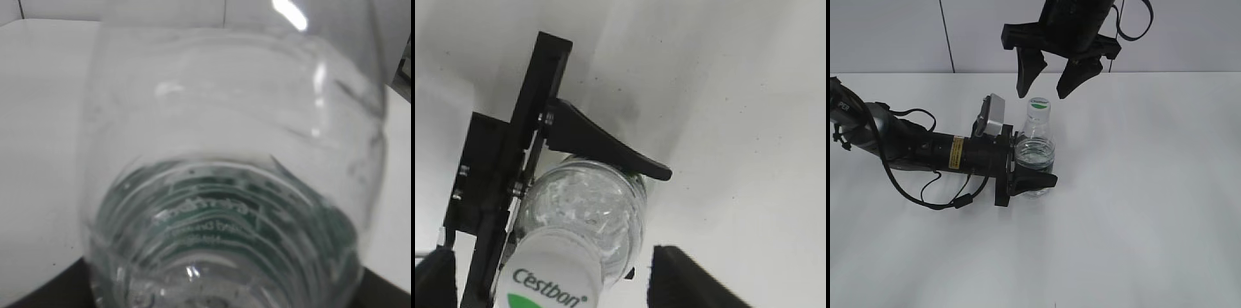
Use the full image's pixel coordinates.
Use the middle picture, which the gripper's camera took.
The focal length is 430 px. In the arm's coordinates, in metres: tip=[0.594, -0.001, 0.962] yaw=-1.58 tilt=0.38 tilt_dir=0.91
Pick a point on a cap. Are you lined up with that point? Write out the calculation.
Cap: pixel (548, 296)
Where the gripper would land: (555, 276)
Offset right in the image ~ -0.002 m
Offset up in the image ~ -0.006 m
Image right, in the arm's axes = (cos(yaw), sin(yaw)) = (cos(-1.58), sin(-1.58)) = (-0.009, -1.000)
Image up, in the arm's axes = (-sin(yaw), cos(yaw)) = (1.000, -0.009)
Move = offset right * image right + offset up * image up = -0.002 * (-0.009, -1.000) + (-0.006) * (1.000, -0.009) = (-0.006, 0.002) m
Target = tip + move = (0.594, -0.001) + (-0.006, 0.002) = (0.588, 0.001) m
Length of the move = sqrt((-0.006)**2 + 0.002**2) = 0.006 m
Lined up (within 0.02 m)? 0.006 < 0.02, so yes
